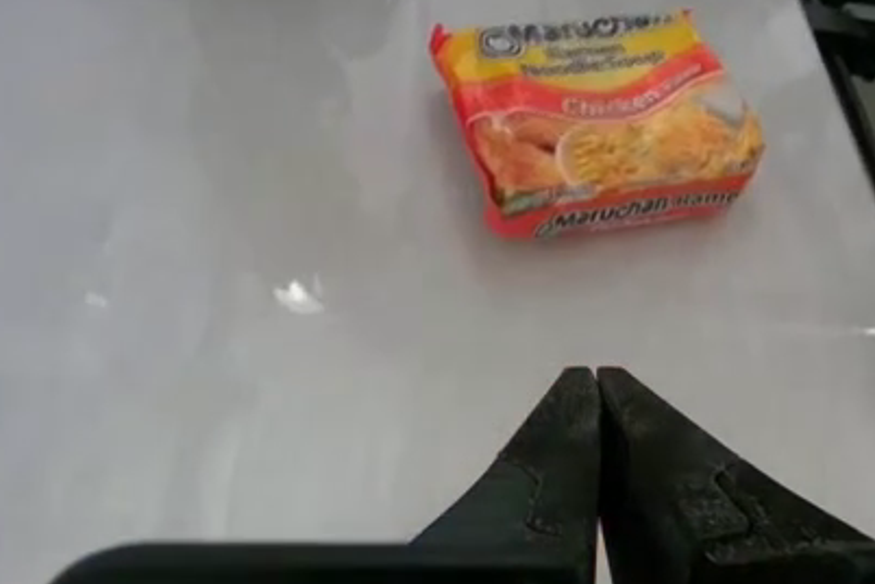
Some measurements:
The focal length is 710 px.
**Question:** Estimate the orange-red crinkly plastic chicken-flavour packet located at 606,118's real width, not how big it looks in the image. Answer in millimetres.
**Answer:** 126 mm

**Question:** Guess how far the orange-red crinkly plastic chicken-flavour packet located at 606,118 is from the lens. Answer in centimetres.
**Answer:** 30.1 cm

